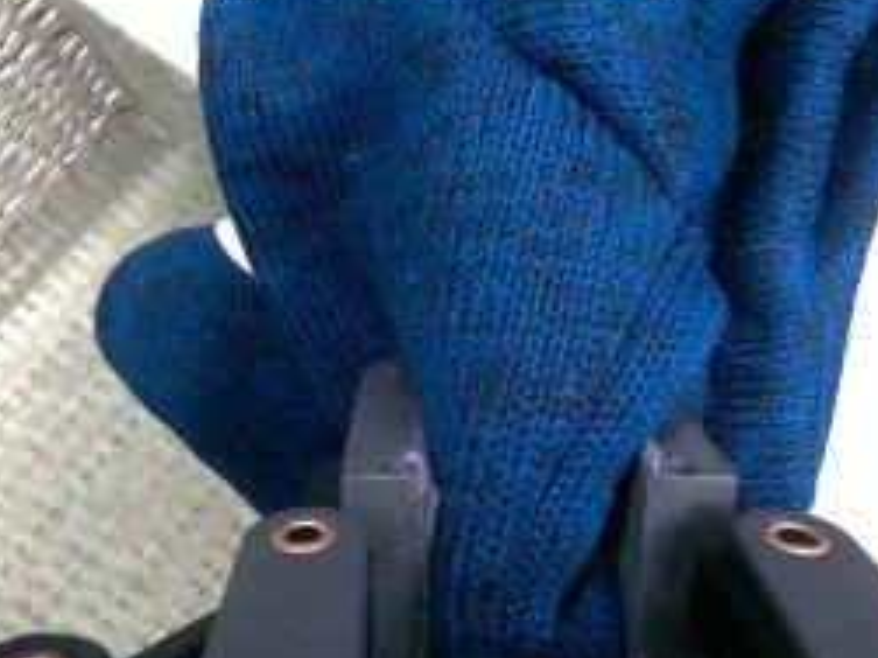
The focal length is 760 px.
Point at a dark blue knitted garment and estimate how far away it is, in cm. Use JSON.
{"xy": [557, 145], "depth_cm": 8.3}
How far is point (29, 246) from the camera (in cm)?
37.1
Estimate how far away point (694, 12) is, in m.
0.087
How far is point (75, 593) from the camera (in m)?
0.338
